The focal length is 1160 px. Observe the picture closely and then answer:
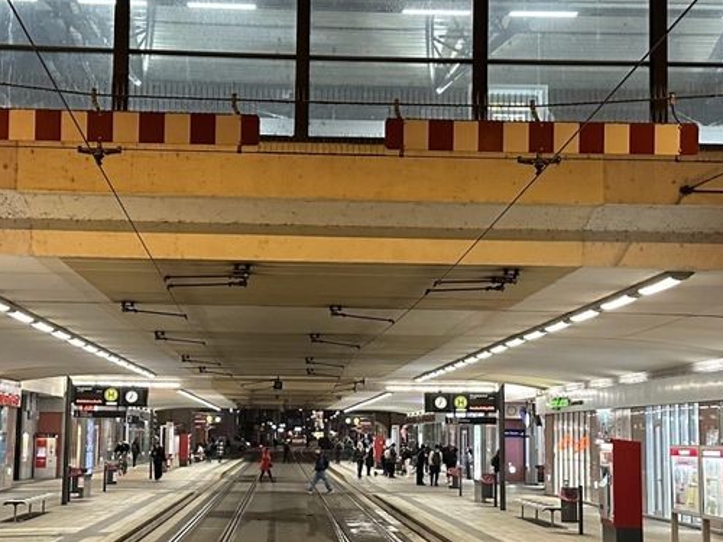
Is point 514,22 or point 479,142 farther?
point 514,22

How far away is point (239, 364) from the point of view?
35444 mm

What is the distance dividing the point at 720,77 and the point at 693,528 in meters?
15.3

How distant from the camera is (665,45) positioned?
45.1 ft

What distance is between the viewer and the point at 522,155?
11833mm

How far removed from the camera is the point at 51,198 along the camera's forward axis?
42.5 feet

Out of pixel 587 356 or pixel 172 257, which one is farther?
pixel 587 356

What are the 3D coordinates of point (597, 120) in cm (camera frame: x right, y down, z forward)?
(277, -176, 1376)

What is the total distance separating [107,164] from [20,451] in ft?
114

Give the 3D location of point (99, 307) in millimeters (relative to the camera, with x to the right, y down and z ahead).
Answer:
(-4595, 636, 20142)

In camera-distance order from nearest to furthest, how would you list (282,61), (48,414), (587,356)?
(282,61), (587,356), (48,414)

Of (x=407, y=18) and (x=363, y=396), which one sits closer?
(x=407, y=18)

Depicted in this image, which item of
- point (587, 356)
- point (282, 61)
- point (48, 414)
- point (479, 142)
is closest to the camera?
point (479, 142)

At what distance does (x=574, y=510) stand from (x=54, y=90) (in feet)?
57.1

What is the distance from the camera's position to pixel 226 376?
134 ft

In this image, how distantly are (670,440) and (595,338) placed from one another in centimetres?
792

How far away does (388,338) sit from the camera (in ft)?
83.6

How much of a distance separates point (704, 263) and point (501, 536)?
10.8 metres

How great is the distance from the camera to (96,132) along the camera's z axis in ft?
37.2

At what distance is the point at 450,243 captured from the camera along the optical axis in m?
13.9

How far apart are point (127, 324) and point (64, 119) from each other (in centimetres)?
1200

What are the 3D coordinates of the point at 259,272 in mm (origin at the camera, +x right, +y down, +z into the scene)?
(-1482, 26, 16771)

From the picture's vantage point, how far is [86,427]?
5507cm
